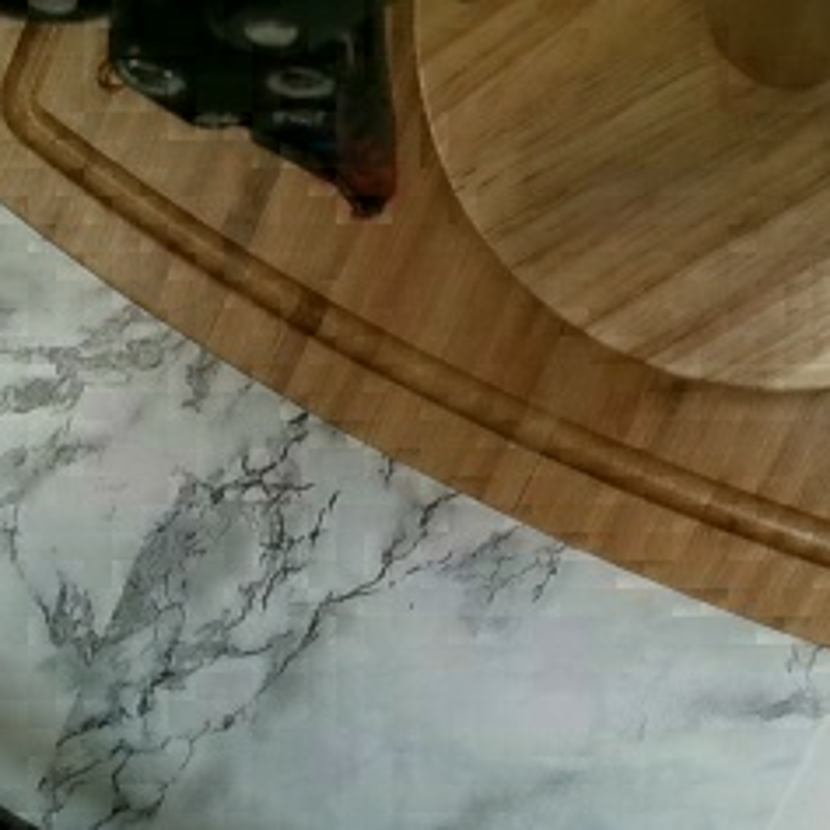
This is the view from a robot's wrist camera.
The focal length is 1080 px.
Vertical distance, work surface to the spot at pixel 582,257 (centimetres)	4.1
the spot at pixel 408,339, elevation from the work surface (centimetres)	1.7
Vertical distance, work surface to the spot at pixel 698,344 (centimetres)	4.1
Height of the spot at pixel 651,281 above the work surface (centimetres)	4.2
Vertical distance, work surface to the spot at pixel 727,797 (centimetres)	0.0
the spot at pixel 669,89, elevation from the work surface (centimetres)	4.4
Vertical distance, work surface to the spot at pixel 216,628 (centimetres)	0.0
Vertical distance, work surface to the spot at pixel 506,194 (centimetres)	3.9
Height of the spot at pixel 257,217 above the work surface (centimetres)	1.7
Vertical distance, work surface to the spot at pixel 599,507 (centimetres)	1.9
